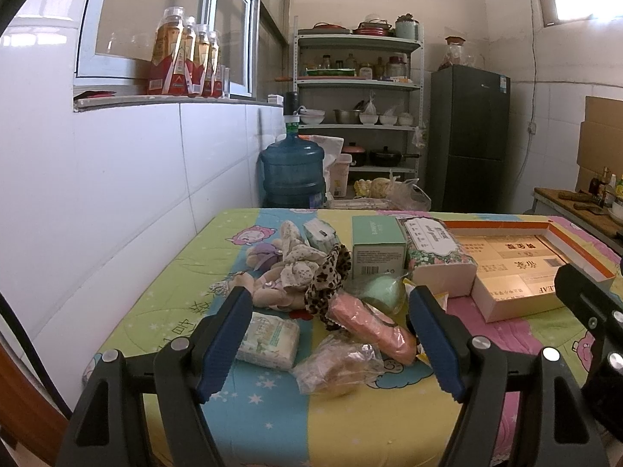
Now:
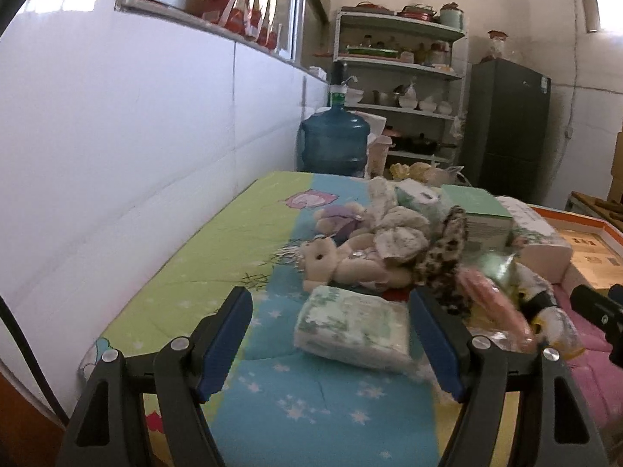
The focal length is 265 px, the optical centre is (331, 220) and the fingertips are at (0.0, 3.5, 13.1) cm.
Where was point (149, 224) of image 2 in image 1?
[125, 268]
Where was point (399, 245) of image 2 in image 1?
[296, 276]
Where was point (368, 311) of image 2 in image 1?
[265, 327]
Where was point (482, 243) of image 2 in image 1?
[378, 267]
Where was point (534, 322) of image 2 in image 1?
[416, 335]
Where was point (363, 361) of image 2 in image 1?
[259, 362]
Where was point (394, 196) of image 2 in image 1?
[301, 234]
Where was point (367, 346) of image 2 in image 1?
[259, 350]
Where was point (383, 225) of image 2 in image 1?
[287, 261]
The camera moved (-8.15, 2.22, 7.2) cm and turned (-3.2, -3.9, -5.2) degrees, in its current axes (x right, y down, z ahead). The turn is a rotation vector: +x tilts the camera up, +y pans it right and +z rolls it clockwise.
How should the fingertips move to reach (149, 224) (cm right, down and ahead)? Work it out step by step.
In image 1: (125, 268)
Lens distortion: too large to triangulate
Depth: about 22.1 cm
Right of the camera: about -18.5 cm
Down from the camera: about 0.4 cm
From the fingertips = (right, down, depth) - fingertips = (-18.5, 0.4, 22.1) - (0.0, 3.5, 13.1) = (-18.5, -3.1, 9.0) cm
Is that point where the fingertips would close? no
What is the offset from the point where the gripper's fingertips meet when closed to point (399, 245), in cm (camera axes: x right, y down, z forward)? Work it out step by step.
In image 1: (296, 276)
Lens distortion: small
With the camera's turn undone = (296, 276) rotated by (3.2, 3.9, 5.2) degrees = (310, 258)
Parallax in x = 310 - 399 = -89 px
Pixels from centre = 310 - 331 = -21 px
Depth = (focal length * move right - pixels from centre * move ahead) / parallax = (265 * (-8.15) - (-21) * 7.2) / (-89) = (-2159.75 - (-151.2)) / (-89) = -2008.55 / (-89) = 22.6 cm
Right of the camera = (x - centre x) * depth / focal length = (399 - 331) * 22.6 / 265 = 5.8 cm
Down from the camera = (y - centre y) * depth / focal length = (245 - 220) * 22.6 / 265 = 2.1 cm
From the fingertips = (right, down, depth) - fingertips = (5.8, 2.1, 22.6) - (0.0, 3.5, 13.1) = (5.8, -1.4, 9.5) cm
Is that point where the fingertips would close? no
